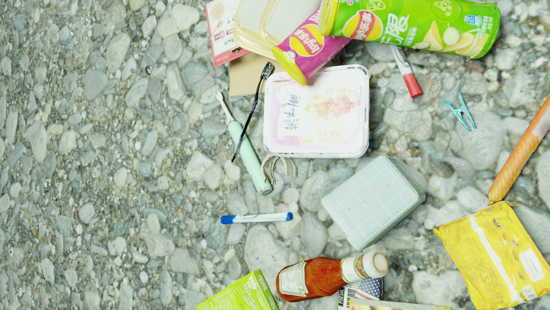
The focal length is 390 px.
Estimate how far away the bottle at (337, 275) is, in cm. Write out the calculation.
Edges: (275, 285), (388, 264)
Real size ~ 16.5 cm
Apparent size = sqrt((388 - 275)**2 + (285 - 264)**2) = 115 px
Depth = focal length * real size / apparent size = 390 * 16.5 / 115 = 56.0 cm
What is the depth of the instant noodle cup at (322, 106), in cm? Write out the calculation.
Edges: (263, 111), (369, 111)
Real size ~ 16.8 cm
Apparent size = 369 - 263 = 106 px
Depth = focal length * real size / apparent size = 390 * 16.8 / 106 = 61.8 cm
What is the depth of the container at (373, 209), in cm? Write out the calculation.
Edges: (339, 229), (410, 175)
Real size ~ 12.6 cm
Apparent size = sqrt((410 - 339)**2 + (229 - 175)**2) = 89 px
Depth = focal length * real size / apparent size = 390 * 12.6 / 89 = 55.2 cm
